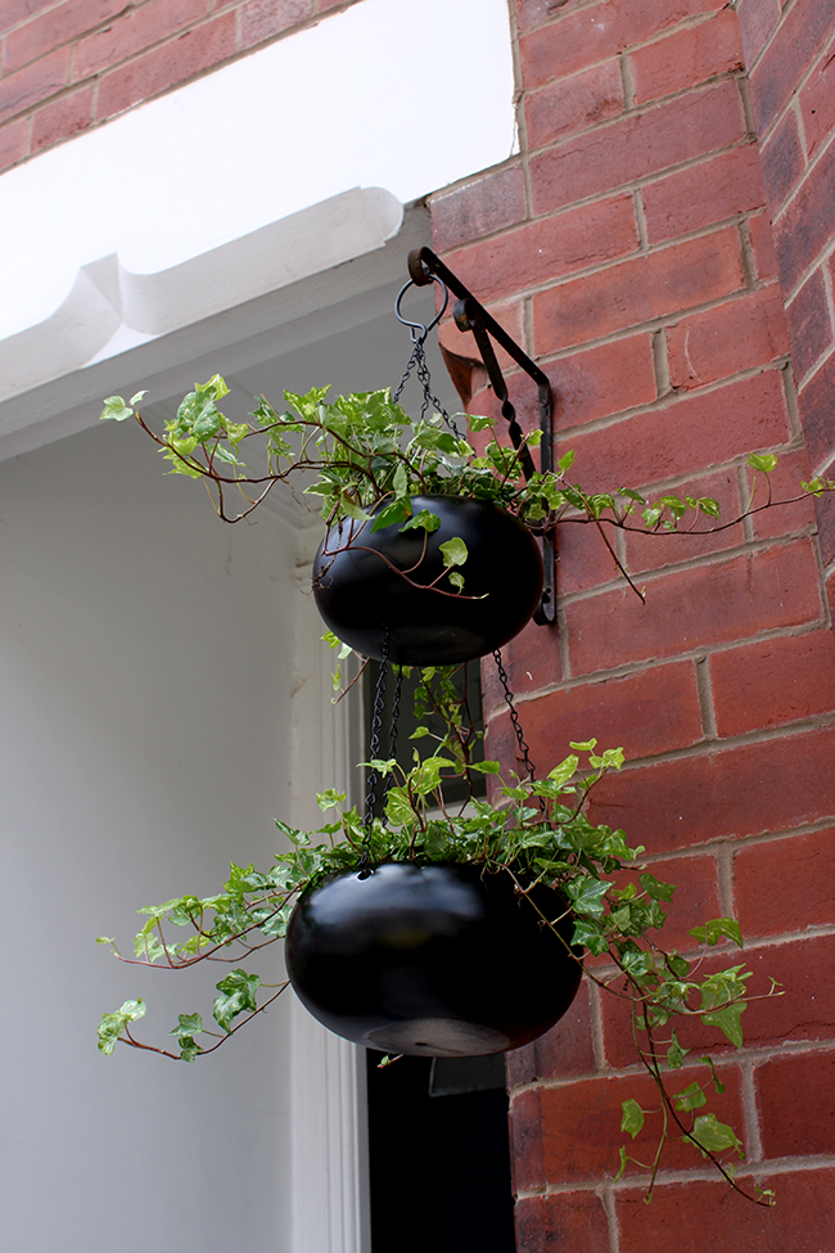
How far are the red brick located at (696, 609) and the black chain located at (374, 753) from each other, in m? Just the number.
0.40
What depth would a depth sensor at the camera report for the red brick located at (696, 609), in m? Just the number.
1.71
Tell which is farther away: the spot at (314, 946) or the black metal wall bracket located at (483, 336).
black metal wall bracket located at (483, 336)
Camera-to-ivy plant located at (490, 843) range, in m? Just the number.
1.44
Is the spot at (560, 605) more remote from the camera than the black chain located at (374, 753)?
yes
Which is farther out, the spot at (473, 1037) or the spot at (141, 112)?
spot at (141, 112)
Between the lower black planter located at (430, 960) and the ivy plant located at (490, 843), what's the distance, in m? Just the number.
0.12
